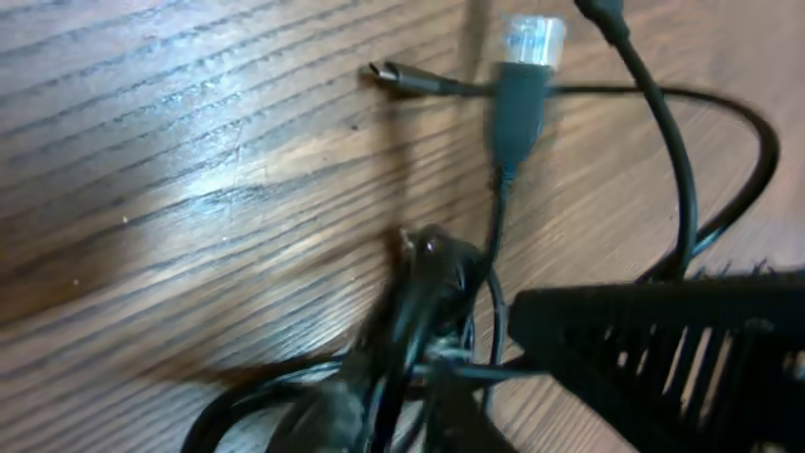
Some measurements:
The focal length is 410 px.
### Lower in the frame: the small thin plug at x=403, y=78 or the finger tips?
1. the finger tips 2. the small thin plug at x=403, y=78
1

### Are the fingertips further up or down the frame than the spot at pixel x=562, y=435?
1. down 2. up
2

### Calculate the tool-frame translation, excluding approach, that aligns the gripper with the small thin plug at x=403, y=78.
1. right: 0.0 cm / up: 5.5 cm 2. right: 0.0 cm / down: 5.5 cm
1

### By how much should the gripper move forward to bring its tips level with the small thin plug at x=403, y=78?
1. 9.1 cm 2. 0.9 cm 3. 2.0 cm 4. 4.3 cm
1

